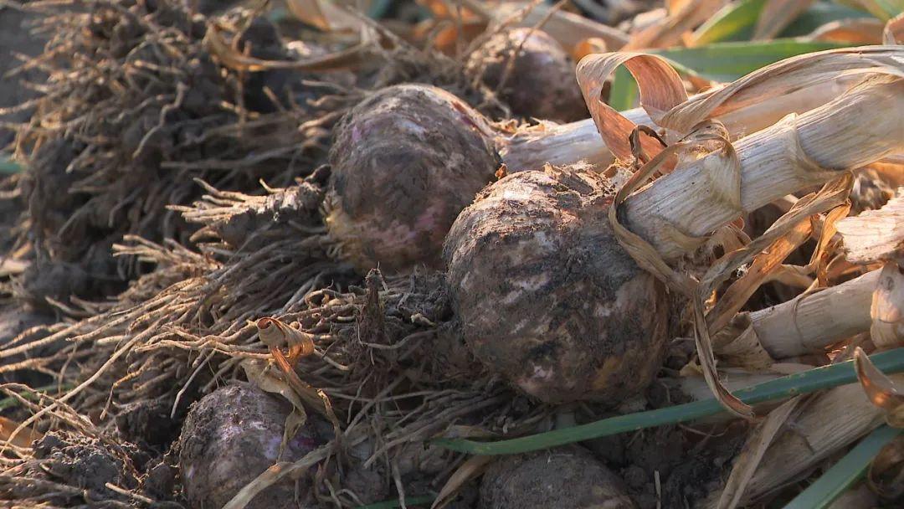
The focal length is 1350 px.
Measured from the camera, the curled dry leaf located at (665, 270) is 28.7 cm away.
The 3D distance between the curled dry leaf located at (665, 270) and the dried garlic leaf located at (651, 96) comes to 5.4 cm.
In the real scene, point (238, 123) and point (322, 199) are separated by 8.6 cm, point to point.
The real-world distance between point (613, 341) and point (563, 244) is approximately 2.3 cm.
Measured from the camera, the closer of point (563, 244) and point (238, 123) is point (563, 244).
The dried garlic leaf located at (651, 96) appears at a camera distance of 32.2 cm.
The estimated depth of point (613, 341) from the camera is 28.6 cm.
